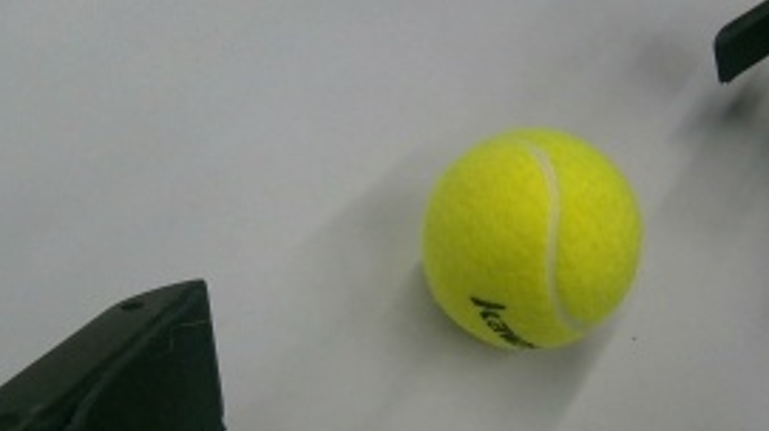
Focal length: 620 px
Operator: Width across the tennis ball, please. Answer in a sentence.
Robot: Measured across, the tennis ball comes to 6.1 cm.
